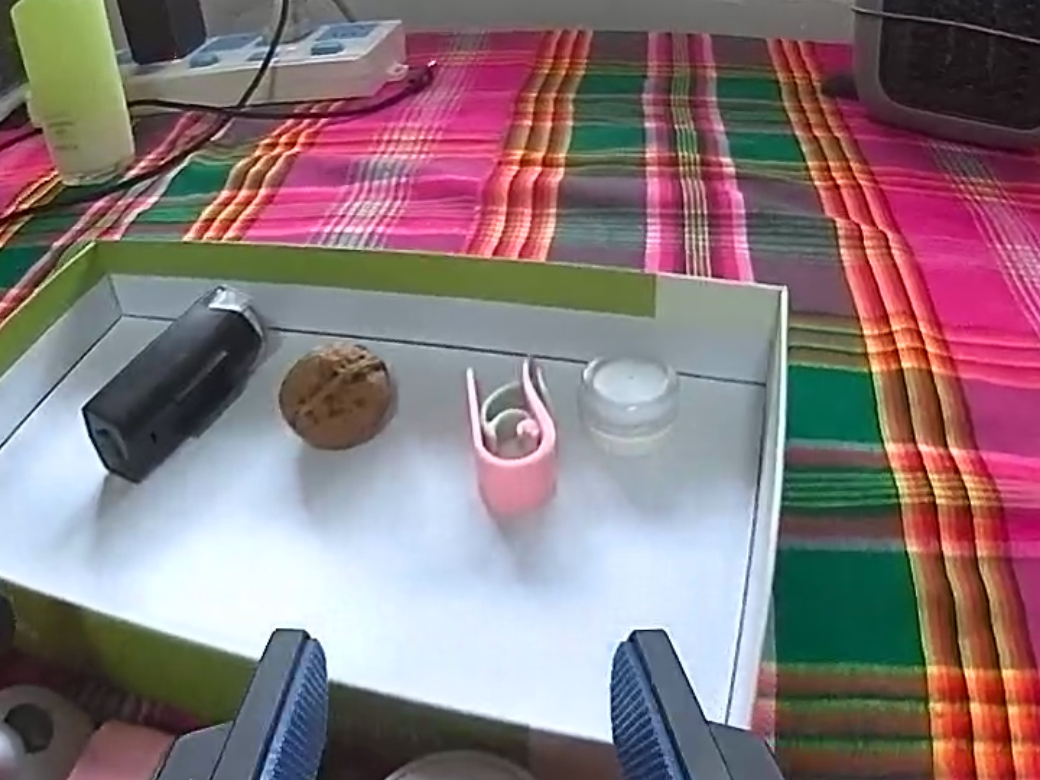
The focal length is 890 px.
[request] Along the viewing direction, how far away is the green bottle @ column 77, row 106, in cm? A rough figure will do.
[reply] 41
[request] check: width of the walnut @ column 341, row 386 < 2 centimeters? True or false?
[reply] False.
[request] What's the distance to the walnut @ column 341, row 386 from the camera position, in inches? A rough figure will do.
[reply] 9
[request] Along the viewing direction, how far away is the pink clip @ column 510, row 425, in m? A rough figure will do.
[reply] 0.24
